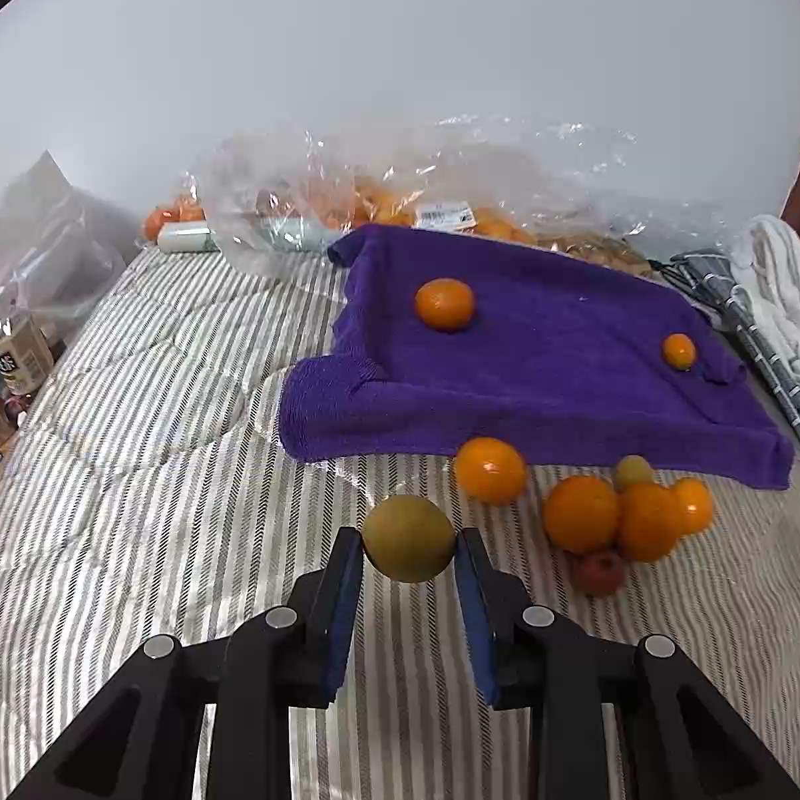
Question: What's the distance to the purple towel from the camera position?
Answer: ~27.7 centimetres.

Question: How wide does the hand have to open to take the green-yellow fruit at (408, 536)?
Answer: ~2.5 centimetres.

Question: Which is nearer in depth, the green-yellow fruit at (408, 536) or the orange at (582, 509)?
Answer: The green-yellow fruit.

